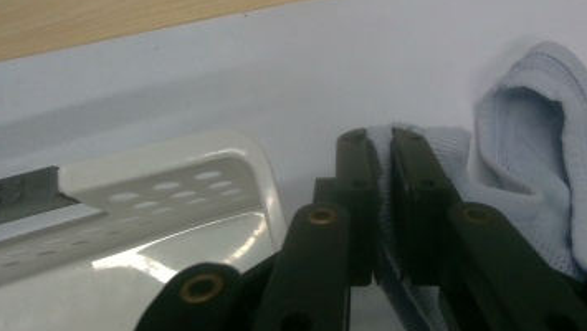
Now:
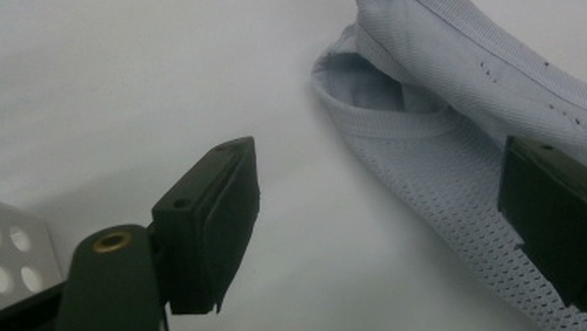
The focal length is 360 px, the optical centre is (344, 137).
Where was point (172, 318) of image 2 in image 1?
[357, 293]
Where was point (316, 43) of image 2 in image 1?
[481, 77]
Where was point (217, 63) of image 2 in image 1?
[397, 87]
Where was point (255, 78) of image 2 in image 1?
[428, 104]
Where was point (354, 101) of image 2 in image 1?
[512, 136]
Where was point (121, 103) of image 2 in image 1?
[322, 113]
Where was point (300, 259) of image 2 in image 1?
hidden
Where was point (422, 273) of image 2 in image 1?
hidden
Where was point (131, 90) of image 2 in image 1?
[329, 103]
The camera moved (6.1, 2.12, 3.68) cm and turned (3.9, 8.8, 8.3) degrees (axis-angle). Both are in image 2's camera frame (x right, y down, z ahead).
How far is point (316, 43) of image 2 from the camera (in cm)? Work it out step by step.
Match in image 1: (481, 77)
Lens distortion: small
Without the rotation = (481, 77) rotated by (-3.9, -8.8, -8.3) degrees = (412, 90)
Shift in x = 412 − 316 = 96 px
Pixels from centre = 412 − 344 = 68 px
Depth = (focal length × move right − pixels from centre × move ahead) ÷ shift = (360 × 6.1 − 68 × 3.68) ÷ 96 = (2196 − 250.24) ÷ 96 = 1945.76 ÷ 96 = 20.3 cm
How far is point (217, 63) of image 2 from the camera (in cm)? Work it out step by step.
Match in image 1: (397, 87)
Lens distortion: small
Without the rotation = (397, 87) rotated by (-3.9, -8.8, -8.3) degrees = (335, 109)
Shift in x = 335 − 217 = 118 px
Pixels from centre = 335 − 344 = -9 px
Depth = (focal length × move right − pixels from centre × move ahead) ÷ shift = (360 × 6.1 − (-9) × 3.68) ÷ 118 = (2196 − (-33.12)) ÷ 118 = 2229.12 ÷ 118 = 18.9 cm
